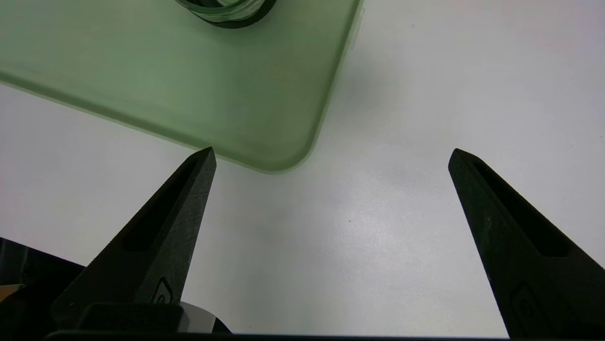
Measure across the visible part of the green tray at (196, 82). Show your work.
Real size ~ 26.5 cm
Edges: (12, 85), (332, 85)
Apparent size = 332 - 12 = 320 px
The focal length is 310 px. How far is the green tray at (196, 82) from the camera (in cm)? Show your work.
Distance = focal length * real size / apparent size = 310 * 26.5 / 320 = 25.7 cm
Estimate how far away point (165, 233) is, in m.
0.077
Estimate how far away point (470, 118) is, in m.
0.237
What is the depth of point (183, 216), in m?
0.088
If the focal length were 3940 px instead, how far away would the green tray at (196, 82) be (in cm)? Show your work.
Distance = focal length * real size / apparent size = 3940 * 26.5 / 320 = 326.3 cm
